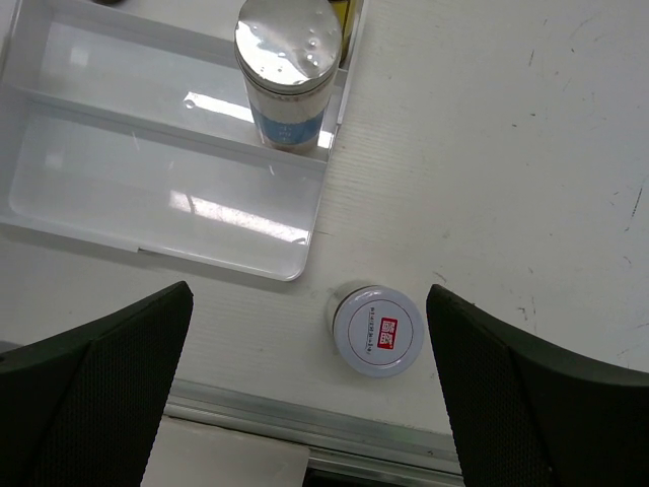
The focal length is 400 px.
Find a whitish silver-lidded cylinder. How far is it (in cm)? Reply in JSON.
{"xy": [287, 40], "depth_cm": 20.7}
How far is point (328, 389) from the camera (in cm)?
35.9
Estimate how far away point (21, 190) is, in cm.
33.9
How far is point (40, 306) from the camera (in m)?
0.344
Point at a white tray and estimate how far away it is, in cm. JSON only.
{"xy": [134, 152], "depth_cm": 34.8}
